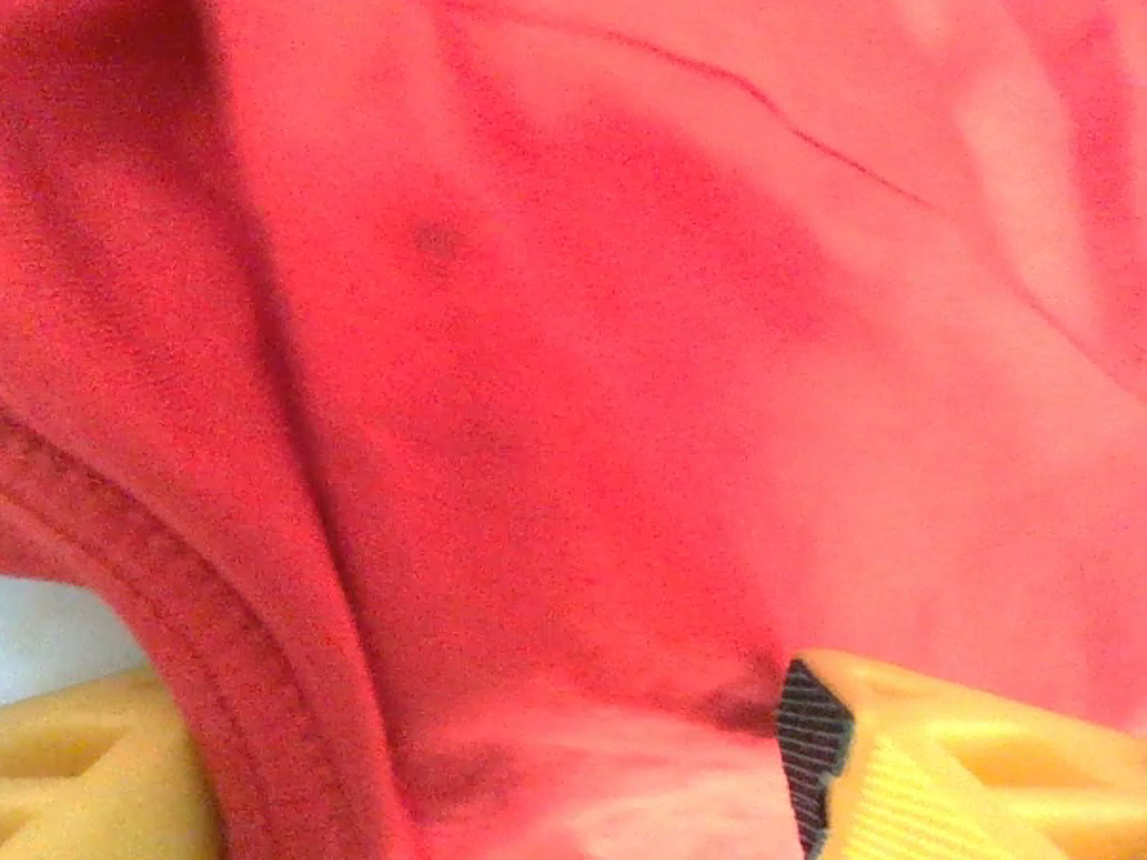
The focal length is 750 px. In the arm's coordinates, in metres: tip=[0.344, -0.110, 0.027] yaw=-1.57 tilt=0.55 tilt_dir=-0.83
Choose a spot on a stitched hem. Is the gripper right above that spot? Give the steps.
Stitched hem: at (177, 613)
Going straight down, the gripper lands at: (532, 682)
Gap right in the picture ≈ -0.040 m
Gap up in the picture ≈ 0.016 m
Picture right, in the arm's axes = (cos(yaw), sin(yaw)) = (cos(-1.57), sin(-1.57)) = (0.001, -1.000)
Picture up, in the arm's axes = (-sin(yaw), cos(yaw)) = (1.000, 0.001)
Move = gap right × picture right + gap up × picture up = -0.040 × (0.001, -1.000) + 0.016 × (1.000, 0.001) = (0.016, 0.040) m
Goal = tip + move = (0.344, -0.110) + (0.016, 0.040) = (0.360, -0.070) m
Distance to move = √(0.016² + 0.040²) = 0.043 m
Lined up (within 0.02 m)? 0.043 ≥ 0.02, so no
